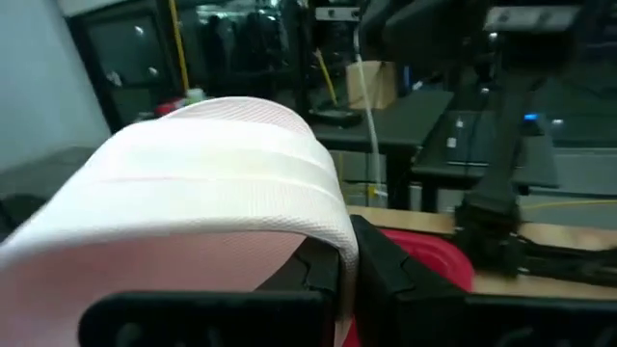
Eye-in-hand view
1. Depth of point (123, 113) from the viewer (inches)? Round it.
Roughly 175 inches from the viewpoint.
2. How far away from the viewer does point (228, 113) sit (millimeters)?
Around 120 millimeters.
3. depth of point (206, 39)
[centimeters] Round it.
Maybe 377 centimeters.
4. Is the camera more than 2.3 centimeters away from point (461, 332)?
Yes
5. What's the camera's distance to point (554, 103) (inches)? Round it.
That's 120 inches.
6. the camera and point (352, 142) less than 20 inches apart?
No
